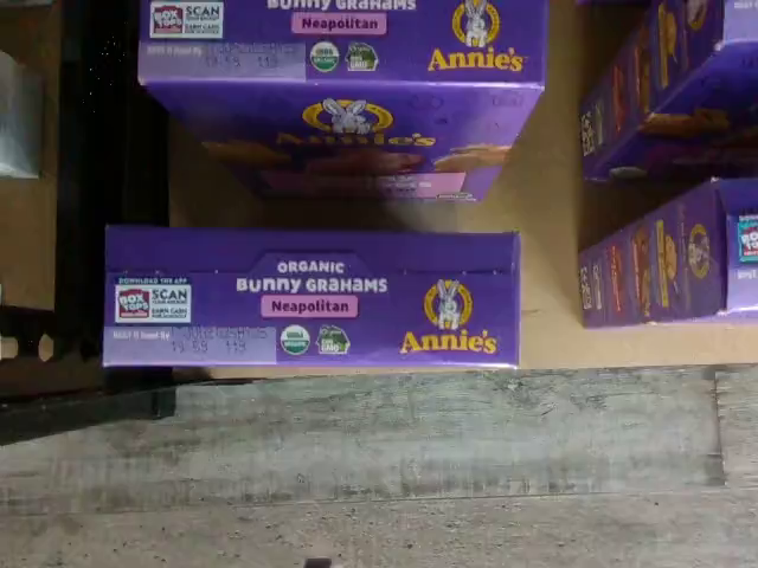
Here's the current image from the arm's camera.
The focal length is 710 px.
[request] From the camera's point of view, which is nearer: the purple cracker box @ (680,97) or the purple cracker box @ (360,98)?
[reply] The nearer to the camera, of the purple cracker box @ (680,97) and the purple cracker box @ (360,98), is the purple cracker box @ (360,98).
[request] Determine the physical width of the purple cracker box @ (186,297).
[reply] Measured across, the purple cracker box @ (186,297) comes to 1.7 inches.
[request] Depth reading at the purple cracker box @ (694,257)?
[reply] Seen from the camera, the purple cracker box @ (694,257) lies at a depth of 10.0 inches.
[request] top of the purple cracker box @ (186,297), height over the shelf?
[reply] The top of the purple cracker box @ (186,297) is 8.0 inches above the shelf.
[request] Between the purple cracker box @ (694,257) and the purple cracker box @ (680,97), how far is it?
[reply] The vector from the purple cracker box @ (680,97) to the purple cracker box @ (694,257) has a length of 3.0 inches.
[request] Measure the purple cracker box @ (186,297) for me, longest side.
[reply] The longest measurement of the purple cracker box @ (186,297) is around 5.3 inches.
